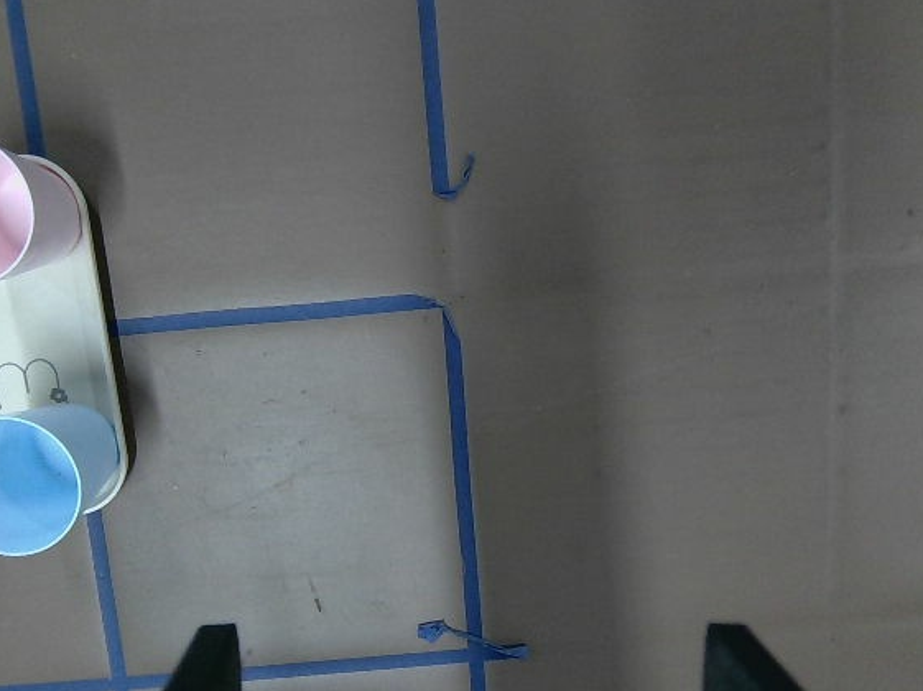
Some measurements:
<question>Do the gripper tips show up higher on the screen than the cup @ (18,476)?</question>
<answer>No.</answer>
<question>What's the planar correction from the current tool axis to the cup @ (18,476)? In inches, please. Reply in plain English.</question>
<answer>It's 10.1 inches to the left and 1.7 inches down.</answer>
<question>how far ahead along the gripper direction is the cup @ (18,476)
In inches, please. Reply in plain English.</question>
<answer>Estimated 11.7 inches.</answer>
